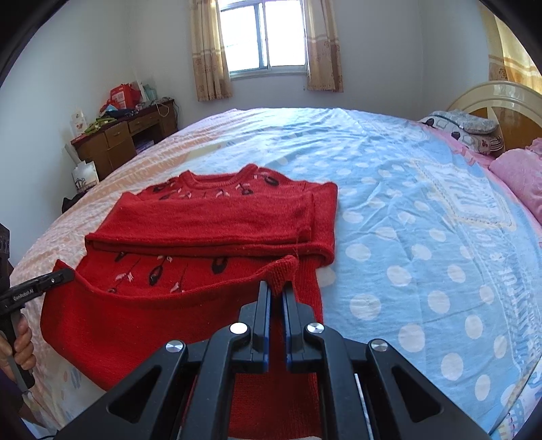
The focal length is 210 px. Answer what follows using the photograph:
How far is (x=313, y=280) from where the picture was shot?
0.198m

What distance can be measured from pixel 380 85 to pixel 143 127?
8.051ft

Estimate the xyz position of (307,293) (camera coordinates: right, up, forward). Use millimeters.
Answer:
(33, -55, 187)

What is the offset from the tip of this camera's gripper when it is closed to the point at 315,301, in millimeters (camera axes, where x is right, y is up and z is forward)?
(38, -25, 52)

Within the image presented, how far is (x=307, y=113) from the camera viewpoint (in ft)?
3.311

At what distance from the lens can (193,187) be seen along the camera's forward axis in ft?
1.236

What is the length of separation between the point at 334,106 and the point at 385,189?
77.64 inches

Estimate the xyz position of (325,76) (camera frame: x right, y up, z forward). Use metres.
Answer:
(0.509, 1.520, 1.544)

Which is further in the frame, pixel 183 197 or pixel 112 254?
pixel 183 197

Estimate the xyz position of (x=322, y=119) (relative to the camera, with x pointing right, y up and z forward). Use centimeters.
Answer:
(23.1, 52.6, 84.2)

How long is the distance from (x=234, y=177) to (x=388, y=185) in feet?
0.968

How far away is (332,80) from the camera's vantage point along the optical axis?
60.92 inches

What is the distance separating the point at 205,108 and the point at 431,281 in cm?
256.6

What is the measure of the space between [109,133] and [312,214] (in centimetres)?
191.0

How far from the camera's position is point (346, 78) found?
1.568 m

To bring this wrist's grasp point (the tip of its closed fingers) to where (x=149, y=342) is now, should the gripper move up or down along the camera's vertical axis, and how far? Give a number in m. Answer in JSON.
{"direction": "down", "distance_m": 0.062}

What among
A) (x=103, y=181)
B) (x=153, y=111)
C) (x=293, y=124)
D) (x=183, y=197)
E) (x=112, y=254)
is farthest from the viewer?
(x=153, y=111)

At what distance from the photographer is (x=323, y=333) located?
0.224 feet

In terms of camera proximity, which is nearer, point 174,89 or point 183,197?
point 183,197

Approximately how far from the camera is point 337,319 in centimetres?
17.1

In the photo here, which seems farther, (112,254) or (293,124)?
(293,124)

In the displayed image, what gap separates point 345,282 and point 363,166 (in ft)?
1.022

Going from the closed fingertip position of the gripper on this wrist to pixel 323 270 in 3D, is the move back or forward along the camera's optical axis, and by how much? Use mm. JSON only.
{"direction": "forward", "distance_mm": 86}

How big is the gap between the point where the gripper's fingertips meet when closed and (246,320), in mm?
51

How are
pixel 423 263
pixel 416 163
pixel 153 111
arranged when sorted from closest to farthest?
pixel 423 263
pixel 416 163
pixel 153 111

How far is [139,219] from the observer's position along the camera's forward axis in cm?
28.3

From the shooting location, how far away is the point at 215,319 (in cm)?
14.0
